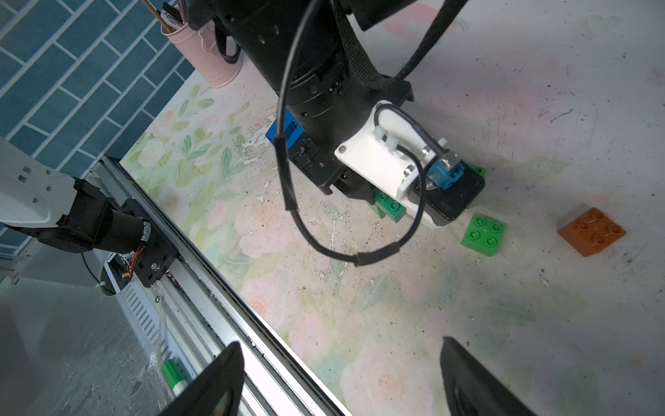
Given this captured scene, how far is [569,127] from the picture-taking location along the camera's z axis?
272 millimetres

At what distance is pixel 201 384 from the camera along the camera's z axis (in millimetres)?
71

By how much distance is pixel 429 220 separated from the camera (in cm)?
16.6

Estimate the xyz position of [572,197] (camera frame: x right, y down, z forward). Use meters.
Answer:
(0.251, -0.018, 0.248)

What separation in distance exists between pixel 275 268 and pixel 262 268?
0.023m

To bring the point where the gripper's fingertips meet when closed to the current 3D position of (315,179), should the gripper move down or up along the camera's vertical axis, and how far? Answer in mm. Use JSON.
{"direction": "up", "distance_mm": 77}

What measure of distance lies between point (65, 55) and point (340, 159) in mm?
663

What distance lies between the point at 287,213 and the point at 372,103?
0.225m

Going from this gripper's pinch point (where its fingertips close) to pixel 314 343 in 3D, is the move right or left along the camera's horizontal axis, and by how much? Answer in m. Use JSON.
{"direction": "left", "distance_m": 0.026}

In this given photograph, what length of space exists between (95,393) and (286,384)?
1.053 feet

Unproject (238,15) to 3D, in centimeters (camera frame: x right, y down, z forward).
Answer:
(-4.8, -9.2, 11.6)

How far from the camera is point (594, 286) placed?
21.9 cm

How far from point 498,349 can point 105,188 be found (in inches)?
29.73

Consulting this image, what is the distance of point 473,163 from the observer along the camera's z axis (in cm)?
29.3

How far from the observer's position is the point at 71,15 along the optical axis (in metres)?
0.447

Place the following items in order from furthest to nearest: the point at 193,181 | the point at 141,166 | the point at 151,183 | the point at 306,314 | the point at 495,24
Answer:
1. the point at 141,166
2. the point at 151,183
3. the point at 193,181
4. the point at 495,24
5. the point at 306,314

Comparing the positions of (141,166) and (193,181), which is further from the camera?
(141,166)

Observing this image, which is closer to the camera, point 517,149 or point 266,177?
point 517,149

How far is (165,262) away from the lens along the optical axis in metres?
0.386

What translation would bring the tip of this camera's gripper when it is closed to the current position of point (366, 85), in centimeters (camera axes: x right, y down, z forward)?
(2.0, -13.2, 6.3)

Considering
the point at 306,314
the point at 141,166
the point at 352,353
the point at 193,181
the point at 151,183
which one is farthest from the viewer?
the point at 141,166

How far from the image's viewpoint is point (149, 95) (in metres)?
0.583

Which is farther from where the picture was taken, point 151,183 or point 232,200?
point 151,183

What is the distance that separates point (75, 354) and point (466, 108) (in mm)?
720

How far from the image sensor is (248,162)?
418 millimetres

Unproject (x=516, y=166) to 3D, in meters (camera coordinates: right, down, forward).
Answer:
(0.212, -0.053, 0.275)

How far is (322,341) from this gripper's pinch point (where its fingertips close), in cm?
20.7
